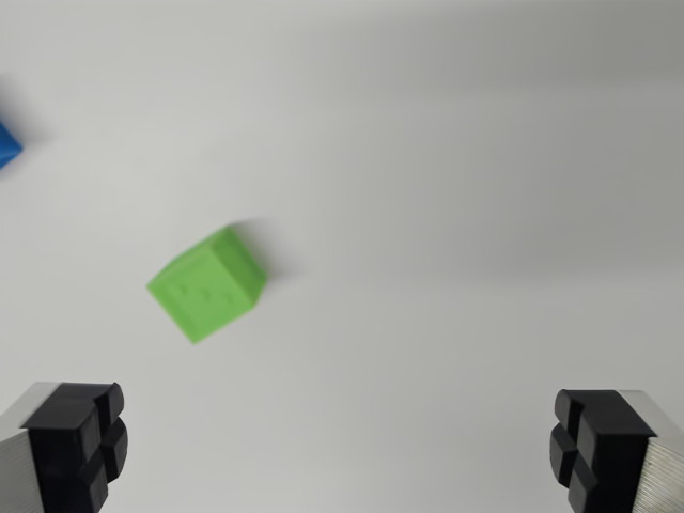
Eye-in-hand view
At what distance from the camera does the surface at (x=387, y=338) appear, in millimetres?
435 millimetres, roughly.
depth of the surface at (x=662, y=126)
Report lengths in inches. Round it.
The camera is 15 inches from the surface at (x=662, y=126).
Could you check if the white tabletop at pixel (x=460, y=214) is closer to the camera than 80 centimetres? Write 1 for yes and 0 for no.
1
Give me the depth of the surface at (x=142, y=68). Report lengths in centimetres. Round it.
It's 37 centimetres away.
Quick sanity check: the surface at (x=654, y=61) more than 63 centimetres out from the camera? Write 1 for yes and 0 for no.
0
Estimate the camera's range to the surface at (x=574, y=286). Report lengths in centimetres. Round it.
It's roughly 42 centimetres from the lens.
